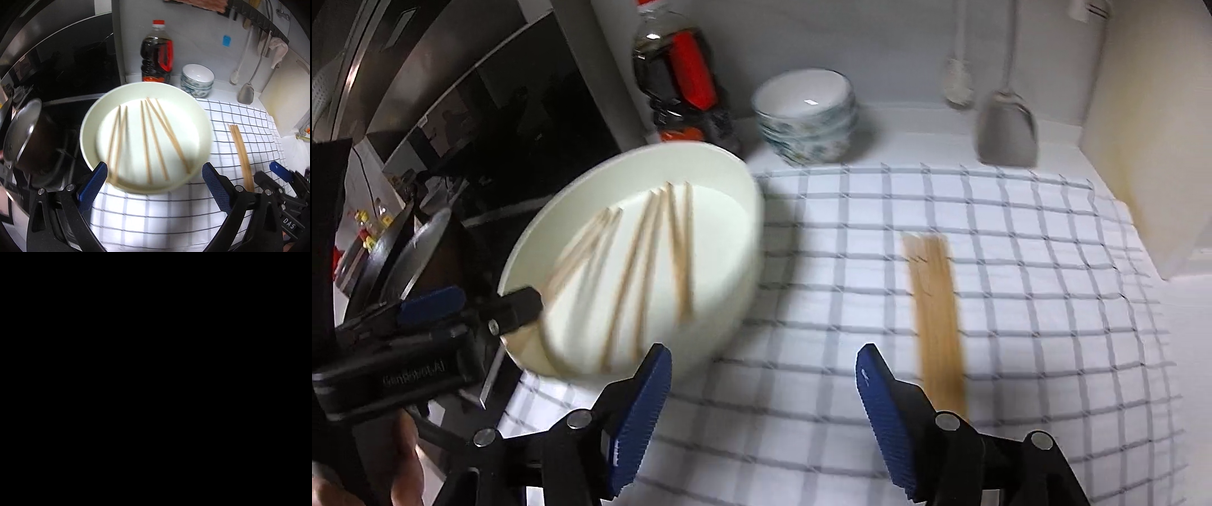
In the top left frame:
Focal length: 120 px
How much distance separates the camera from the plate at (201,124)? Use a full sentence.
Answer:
Looking through the camera, the plate at (201,124) is about 27.6 cm away.
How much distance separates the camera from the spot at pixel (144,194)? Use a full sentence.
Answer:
Looking through the camera, the spot at pixel (144,194) is about 15.9 cm away.
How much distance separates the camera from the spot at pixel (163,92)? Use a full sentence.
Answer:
Looking through the camera, the spot at pixel (163,92) is about 33.4 cm away.
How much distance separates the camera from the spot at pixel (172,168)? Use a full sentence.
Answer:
Looking through the camera, the spot at pixel (172,168) is about 24.3 cm away.
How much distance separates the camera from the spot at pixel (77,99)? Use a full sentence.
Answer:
Looking through the camera, the spot at pixel (77,99) is about 39.8 cm away.
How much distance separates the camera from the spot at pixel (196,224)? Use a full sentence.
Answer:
Looking through the camera, the spot at pixel (196,224) is about 18.4 cm away.
